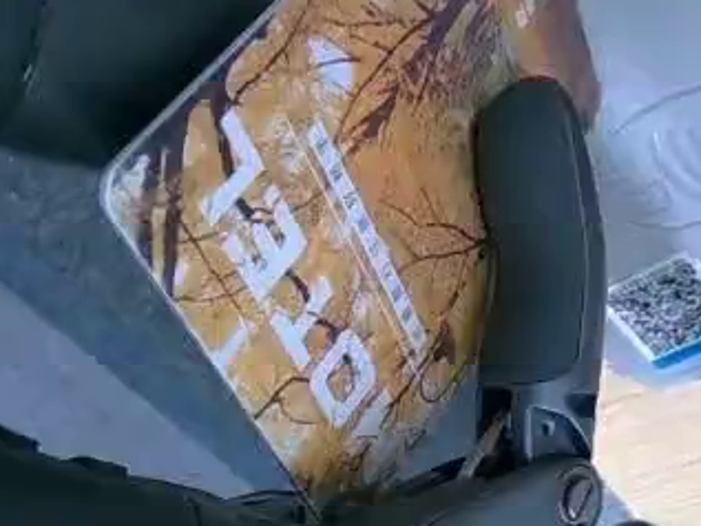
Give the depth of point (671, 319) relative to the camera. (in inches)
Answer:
7.2 in from the camera.
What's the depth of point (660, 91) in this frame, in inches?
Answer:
The camera is 5.9 in from point (660, 91).
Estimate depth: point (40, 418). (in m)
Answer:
Depth: 1.707 m.
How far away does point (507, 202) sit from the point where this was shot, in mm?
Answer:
Its depth is about 129 mm.
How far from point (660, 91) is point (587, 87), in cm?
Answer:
I get 1.3 cm.
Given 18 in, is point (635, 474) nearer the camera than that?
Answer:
Yes.
